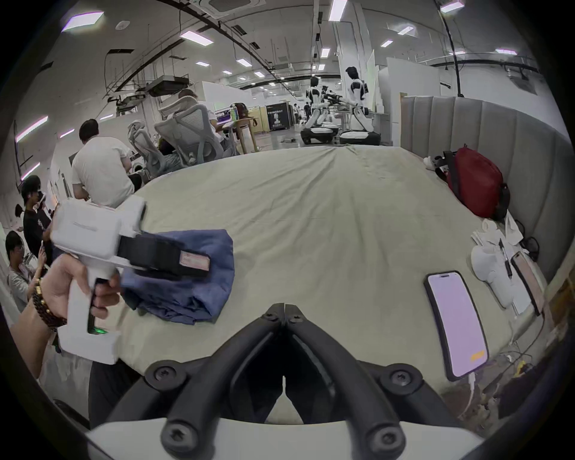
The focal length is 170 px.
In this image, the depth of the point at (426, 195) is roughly 0.381 m.
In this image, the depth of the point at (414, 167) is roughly 0.563 m.
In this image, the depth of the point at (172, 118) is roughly 0.949 m.
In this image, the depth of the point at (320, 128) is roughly 3.211 m.
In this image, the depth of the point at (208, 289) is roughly 0.214 m.
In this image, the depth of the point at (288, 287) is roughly 0.233 m.
